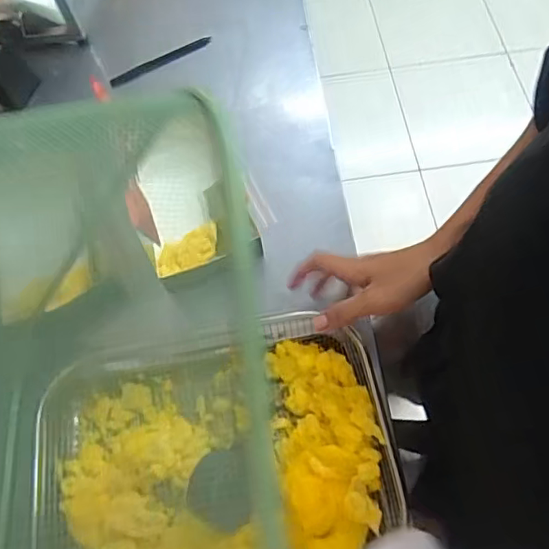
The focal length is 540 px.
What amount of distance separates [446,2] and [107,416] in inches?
67.06

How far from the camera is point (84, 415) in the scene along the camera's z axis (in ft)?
1.757

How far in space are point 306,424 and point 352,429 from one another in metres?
0.046

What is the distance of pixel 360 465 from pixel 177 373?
185 mm

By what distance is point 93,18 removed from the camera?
69.5 cm

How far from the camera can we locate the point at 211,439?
0.534 m

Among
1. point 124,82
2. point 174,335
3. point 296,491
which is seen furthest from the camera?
point 124,82

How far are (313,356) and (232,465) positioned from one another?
0.117 metres

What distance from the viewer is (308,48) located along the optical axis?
0.690m

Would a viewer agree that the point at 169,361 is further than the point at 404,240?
No

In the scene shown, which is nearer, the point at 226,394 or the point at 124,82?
the point at 226,394

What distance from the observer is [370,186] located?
1.798 metres

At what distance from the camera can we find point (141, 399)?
54.1 cm

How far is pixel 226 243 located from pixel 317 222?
10.5 cm

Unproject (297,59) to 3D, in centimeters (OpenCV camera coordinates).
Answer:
(3.2, -29.0, 69.1)

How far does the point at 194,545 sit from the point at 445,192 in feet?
4.186

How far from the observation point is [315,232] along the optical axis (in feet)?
2.000

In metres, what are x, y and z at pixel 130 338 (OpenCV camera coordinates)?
(-0.150, 0.063, 0.590)

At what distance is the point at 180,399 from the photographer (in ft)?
1.774

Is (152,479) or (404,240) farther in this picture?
(404,240)

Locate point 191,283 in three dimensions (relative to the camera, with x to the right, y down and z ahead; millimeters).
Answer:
(-91, 6, 608)

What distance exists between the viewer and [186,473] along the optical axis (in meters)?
0.520

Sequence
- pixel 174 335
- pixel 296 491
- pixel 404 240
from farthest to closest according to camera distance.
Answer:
pixel 404 240, pixel 174 335, pixel 296 491
